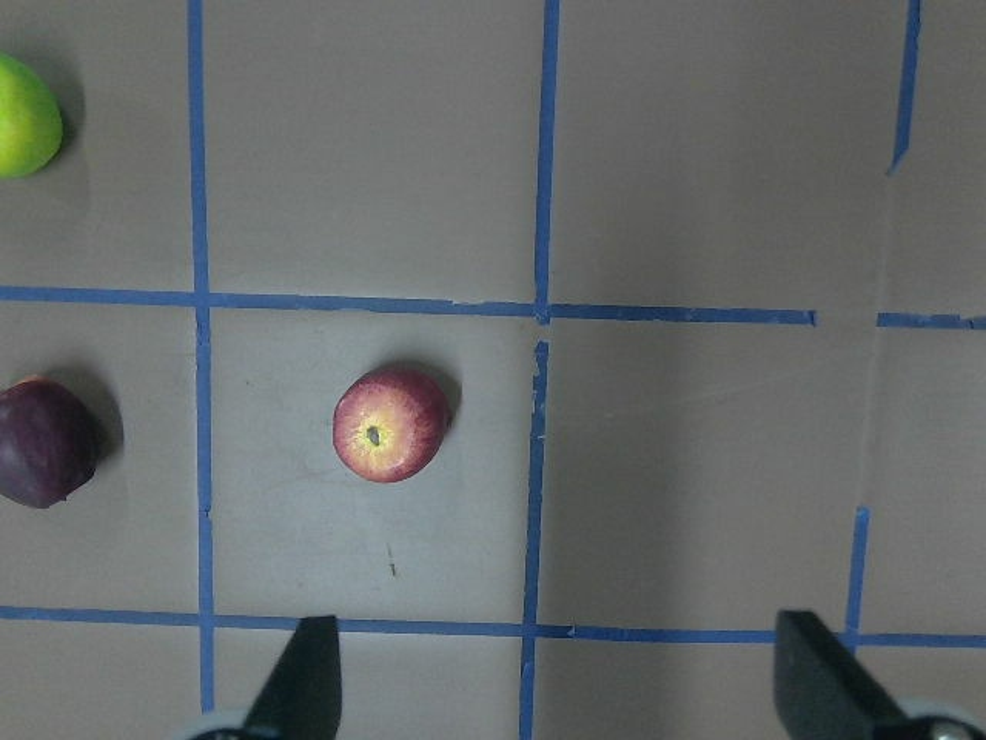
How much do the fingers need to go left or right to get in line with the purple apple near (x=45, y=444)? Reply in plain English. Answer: Laterally, the purple apple near (x=45, y=444) lies away from the gripper tips by 30.6 cm left.
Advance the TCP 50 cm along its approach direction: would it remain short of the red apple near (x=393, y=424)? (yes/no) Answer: no
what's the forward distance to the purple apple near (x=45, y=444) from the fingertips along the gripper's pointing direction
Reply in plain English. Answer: The along-axis distance from the fingertips to the purple apple near (x=45, y=444) works out to 29.7 cm.
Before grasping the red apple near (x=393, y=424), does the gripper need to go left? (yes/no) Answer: yes
